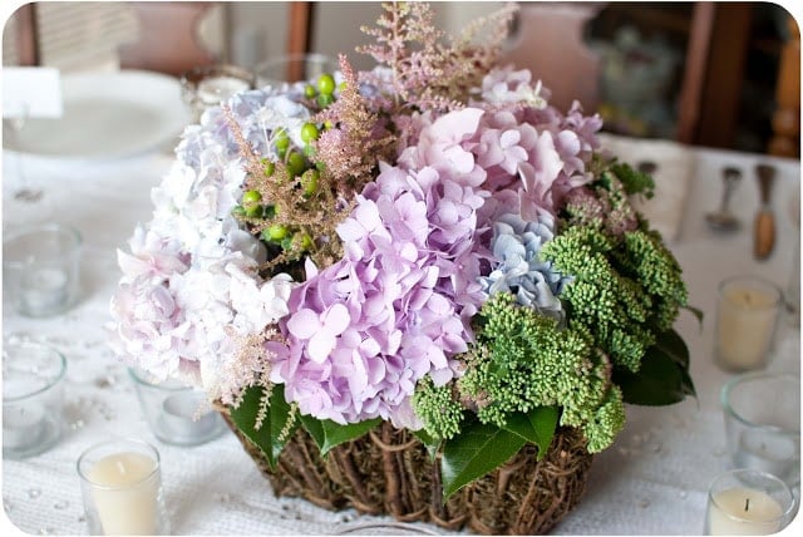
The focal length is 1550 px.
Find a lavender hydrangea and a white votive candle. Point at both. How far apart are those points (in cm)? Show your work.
Lavender hydrangea: pixel (390, 289), depth ≈ 84.3 cm
White votive candle: pixel (745, 323), depth ≈ 110.2 cm
Gap across the image ≈ 25.2 cm
Depth gap = 110.2 - 84.3 = 25.9 cm
Distance = √(gap across the image² + depth gap²) = √(25.2² + 25.9²) = 36.1 cm
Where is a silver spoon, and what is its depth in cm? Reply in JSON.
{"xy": [724, 210], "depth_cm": 131.3}
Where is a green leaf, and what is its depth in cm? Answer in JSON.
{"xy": [476, 454], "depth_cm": 86.8}
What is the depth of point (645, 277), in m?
0.914
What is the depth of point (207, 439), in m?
1.037
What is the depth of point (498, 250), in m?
0.882
